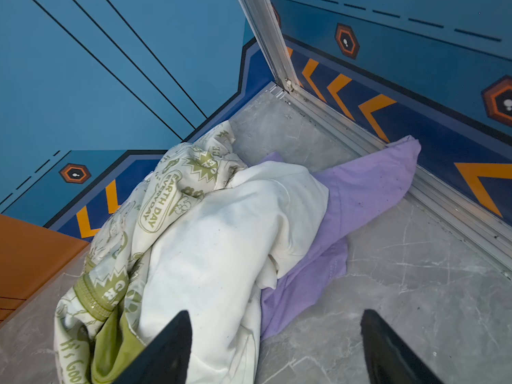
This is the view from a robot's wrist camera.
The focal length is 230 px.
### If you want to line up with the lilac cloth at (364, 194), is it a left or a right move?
Right.

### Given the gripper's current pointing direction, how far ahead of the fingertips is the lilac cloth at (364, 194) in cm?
17.8cm.

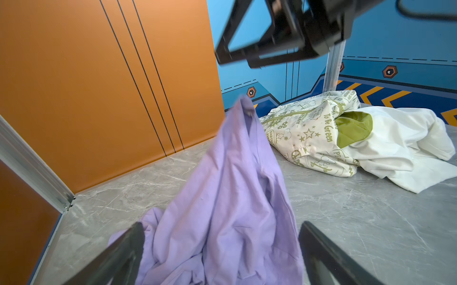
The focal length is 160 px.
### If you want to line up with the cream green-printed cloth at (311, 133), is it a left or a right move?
Right.

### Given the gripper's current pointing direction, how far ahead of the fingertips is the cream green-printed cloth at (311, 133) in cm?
31.3cm.

